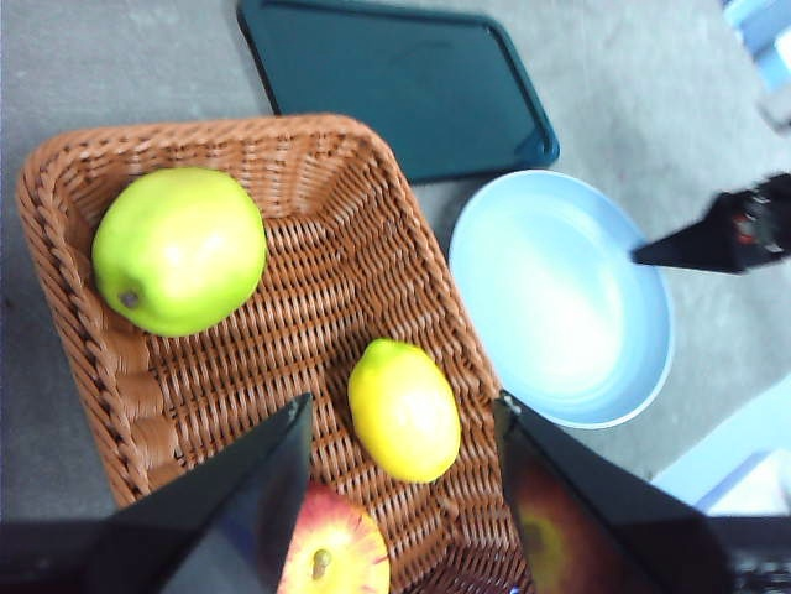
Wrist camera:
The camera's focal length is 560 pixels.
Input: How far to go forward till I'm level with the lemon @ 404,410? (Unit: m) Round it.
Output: 0.13 m.
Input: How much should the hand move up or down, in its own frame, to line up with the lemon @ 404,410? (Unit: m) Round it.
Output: 0.08 m down.
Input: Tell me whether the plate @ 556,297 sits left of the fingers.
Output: Nope.
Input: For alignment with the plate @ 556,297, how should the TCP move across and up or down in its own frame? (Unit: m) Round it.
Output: 0.13 m right / 0.09 m down.
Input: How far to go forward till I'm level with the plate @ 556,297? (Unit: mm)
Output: 319 mm.
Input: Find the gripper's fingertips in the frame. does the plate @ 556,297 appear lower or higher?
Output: Higher.
